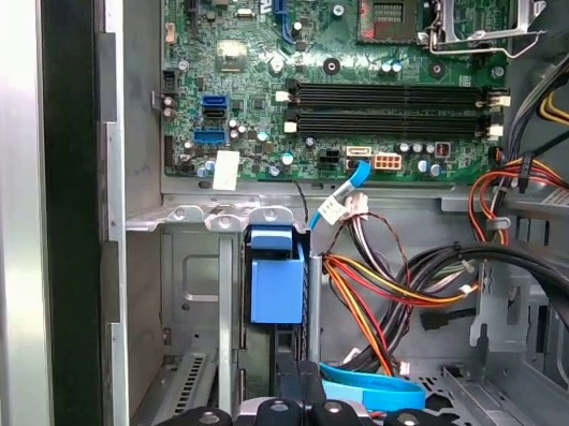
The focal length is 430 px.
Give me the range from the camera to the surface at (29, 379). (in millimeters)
Roughly 331 mm.
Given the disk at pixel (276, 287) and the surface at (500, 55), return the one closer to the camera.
The disk at pixel (276, 287).
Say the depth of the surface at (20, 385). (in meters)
Roughly 0.331 m.
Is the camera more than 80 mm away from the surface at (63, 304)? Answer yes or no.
Yes.
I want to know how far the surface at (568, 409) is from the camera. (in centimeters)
Roughly 23.9 cm.
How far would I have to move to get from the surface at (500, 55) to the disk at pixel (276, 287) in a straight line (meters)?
Roughly 0.248 m.
